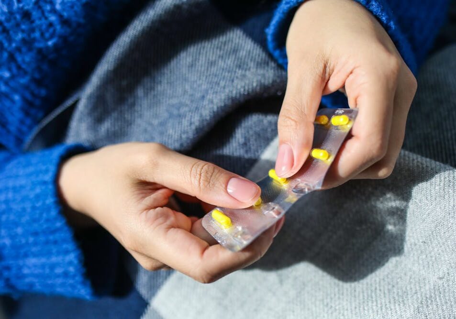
Can you tell how far the blister pack at pixel x=283, y=189 is from the camera (m)?
Answer:
The camera is 0.28 m from the blister pack at pixel x=283, y=189.
Is the spot at pixel x=68, y=92 nearer than 0.3 m to the camera or not? (Y/N)
Answer:
N
How far would I have to move to get from the blister pack at pixel x=283, y=189 to the spot at pixel x=75, y=200 in a straight line (m)?
Answer:
That's roughly 0.15 m.
